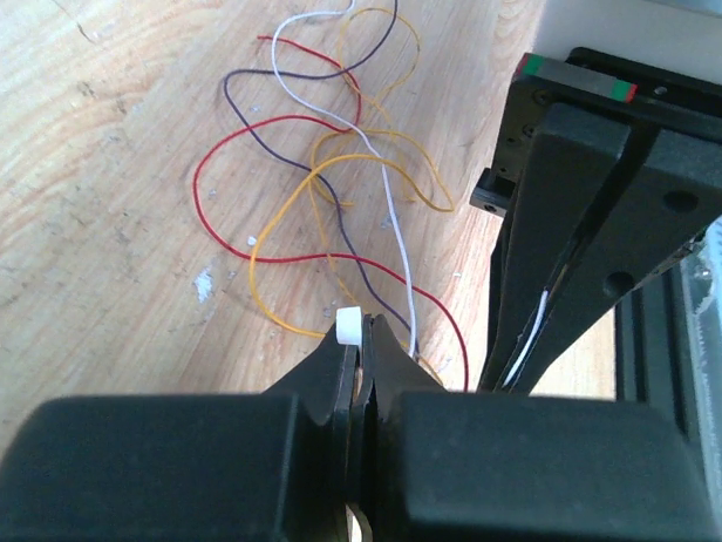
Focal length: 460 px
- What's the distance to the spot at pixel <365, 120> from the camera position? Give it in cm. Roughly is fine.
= 31
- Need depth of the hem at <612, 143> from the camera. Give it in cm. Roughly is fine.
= not in frame
